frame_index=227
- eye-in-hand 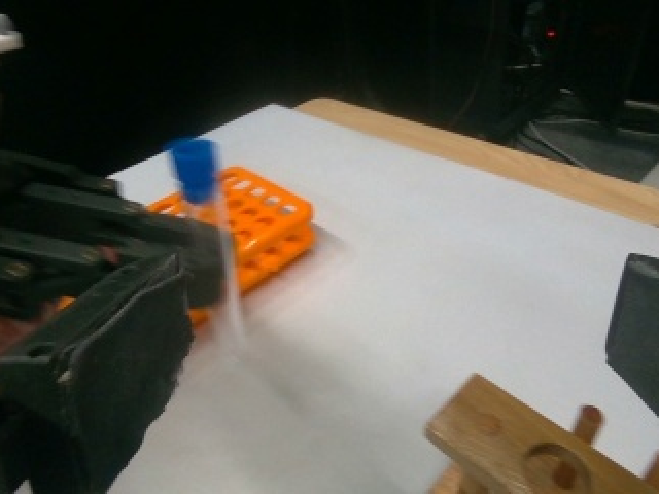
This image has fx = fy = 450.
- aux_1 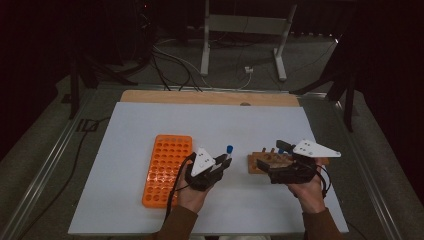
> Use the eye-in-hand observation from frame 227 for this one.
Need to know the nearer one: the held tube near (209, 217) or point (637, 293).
Checking the held tube near (209, 217) against point (637, 293), the one with less depth is point (637, 293).
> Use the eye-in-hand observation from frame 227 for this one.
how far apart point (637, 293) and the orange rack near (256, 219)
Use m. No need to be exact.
The real-world distance between point (637, 293) and the orange rack near (256, 219) is approximately 0.32 meters.
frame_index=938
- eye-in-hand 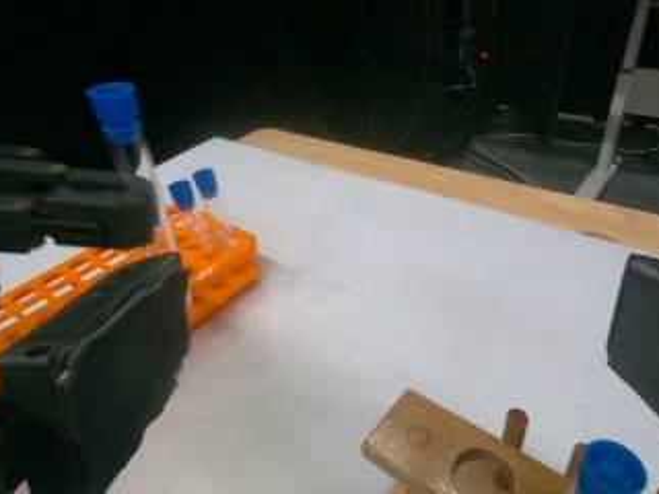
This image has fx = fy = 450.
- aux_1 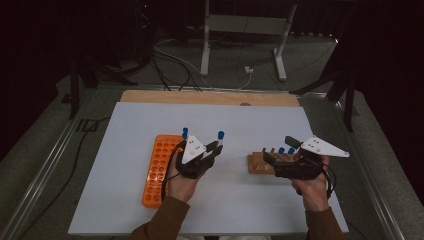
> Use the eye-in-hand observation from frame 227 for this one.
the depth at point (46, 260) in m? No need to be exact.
The distance between the lens and point (46, 260) is 0.16 meters.
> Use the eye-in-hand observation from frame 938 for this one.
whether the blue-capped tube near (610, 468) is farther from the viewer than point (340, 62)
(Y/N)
N.
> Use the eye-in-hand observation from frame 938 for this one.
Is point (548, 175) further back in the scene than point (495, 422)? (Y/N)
Y.
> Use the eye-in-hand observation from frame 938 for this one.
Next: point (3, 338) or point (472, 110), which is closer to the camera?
Of point (3, 338) and point (472, 110), nearest the camera position is point (3, 338).
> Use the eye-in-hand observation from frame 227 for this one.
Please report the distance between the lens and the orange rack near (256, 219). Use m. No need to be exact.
As far as I can tell, the orange rack near (256, 219) is 0.37 meters from the camera.
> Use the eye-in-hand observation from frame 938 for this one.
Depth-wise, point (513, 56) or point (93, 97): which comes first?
For point (513, 56) versus point (93, 97), closer to the camera is point (93, 97).
